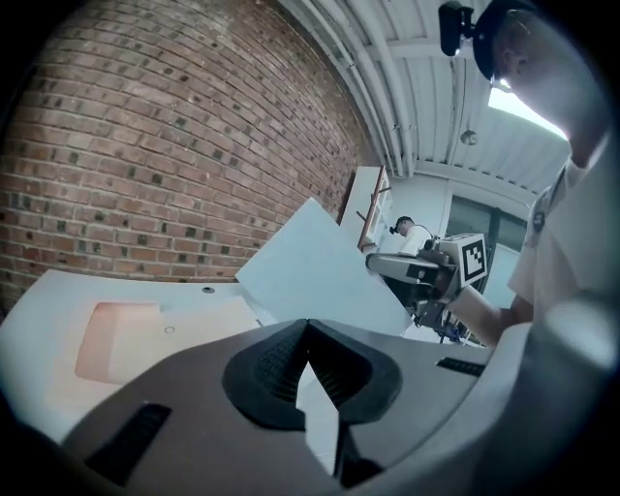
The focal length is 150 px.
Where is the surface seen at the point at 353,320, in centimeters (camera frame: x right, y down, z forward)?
(7.1, 11.2, 20.6)

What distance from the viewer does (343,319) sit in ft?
0.669

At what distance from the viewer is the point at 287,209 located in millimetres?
912

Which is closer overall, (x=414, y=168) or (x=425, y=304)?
(x=425, y=304)

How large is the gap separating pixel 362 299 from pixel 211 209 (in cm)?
67.6

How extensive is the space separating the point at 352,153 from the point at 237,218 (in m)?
1.285

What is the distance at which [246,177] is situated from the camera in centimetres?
64.9

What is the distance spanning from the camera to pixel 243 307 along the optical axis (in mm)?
478

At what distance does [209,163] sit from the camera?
0.500 metres

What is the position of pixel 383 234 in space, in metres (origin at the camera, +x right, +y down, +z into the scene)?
(1.065, -0.175, 1.911)

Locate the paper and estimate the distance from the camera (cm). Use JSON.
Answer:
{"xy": [320, 276], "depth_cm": 20.3}

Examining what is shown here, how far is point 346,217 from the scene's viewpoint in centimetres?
135.2

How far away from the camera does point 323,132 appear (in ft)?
3.008

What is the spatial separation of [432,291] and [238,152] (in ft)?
2.690

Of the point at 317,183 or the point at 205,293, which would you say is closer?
the point at 205,293

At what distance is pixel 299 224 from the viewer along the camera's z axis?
0.670 ft

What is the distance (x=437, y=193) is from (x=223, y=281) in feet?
9.788

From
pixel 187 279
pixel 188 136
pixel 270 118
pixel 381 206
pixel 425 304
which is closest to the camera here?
pixel 425 304

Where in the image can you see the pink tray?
(117, 334)
